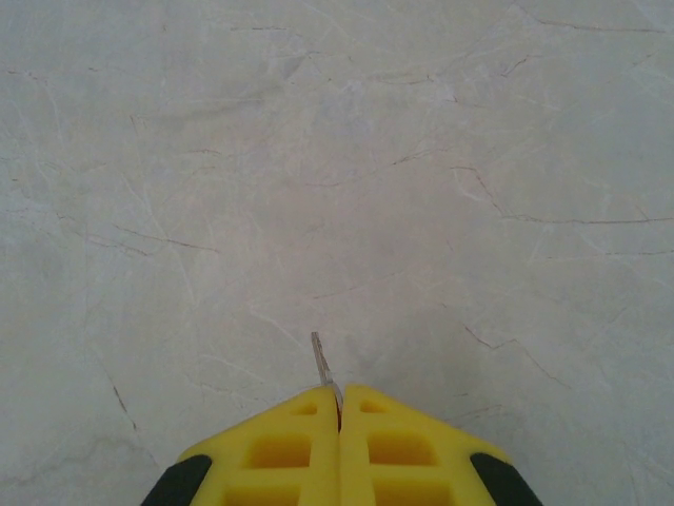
Is the distance from the camera to the key seen at (320, 361) smaller than the distance from the camera to pixel (469, 475)? (Y/N)

N.

Is the separation between pixel (610, 34) and the camera under 80 millimetres? (Y/N)

N.

Which sits closer to the camera, pixel (59, 56) or pixel (411, 325), in this frame?

Pixel (411, 325).

How much distance separates the camera from pixel (165, 186)? In millimeters, please.

158 millimetres.

i need the depth for pixel (646, 32)
In millimeters, please.

130 millimetres.

How far off is pixel (457, 338) from whoever took this picture? In millimeters, please.

123 millimetres.

